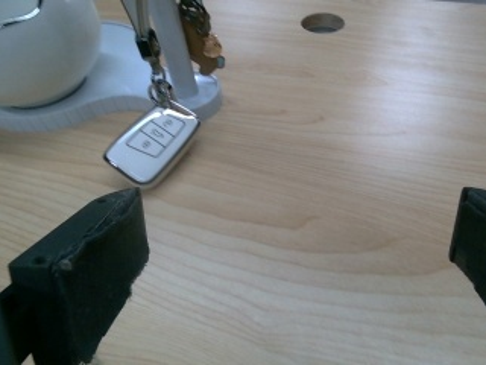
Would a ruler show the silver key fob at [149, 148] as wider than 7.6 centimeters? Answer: no
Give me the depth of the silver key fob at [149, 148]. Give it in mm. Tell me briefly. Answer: Measured from the camera, the silver key fob at [149, 148] is 228 millimeters away.
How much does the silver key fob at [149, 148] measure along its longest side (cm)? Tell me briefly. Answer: From one end to the other, the silver key fob at [149, 148] is roughly 6.4 centimeters.
